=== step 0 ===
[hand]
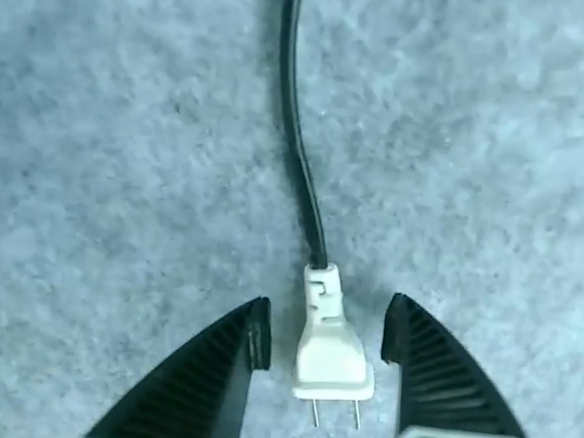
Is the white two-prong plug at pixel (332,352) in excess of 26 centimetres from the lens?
No
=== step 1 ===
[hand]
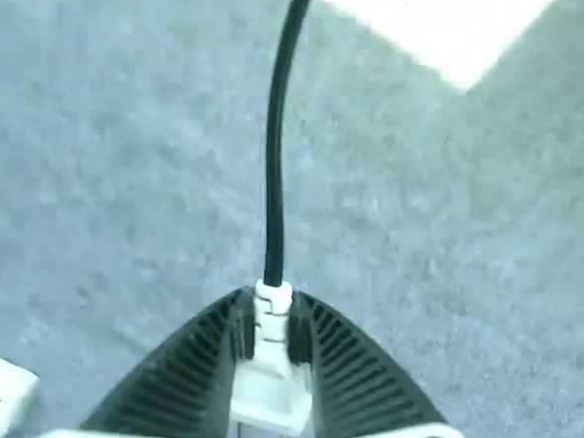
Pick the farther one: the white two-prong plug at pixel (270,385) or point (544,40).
Point (544,40)
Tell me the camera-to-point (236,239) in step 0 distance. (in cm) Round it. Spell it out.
Twelve centimetres
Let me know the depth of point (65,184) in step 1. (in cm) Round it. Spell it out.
Twenty-two centimetres
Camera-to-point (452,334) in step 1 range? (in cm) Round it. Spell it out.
Twenty-five centimetres
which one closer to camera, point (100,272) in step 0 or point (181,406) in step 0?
Point (181,406) in step 0
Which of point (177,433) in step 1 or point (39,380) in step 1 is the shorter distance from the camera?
Point (177,433) in step 1
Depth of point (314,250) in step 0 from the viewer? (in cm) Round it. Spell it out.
Twelve centimetres
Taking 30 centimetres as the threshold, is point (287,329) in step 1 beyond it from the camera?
No
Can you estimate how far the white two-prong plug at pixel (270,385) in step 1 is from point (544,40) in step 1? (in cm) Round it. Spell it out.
Twenty-three centimetres
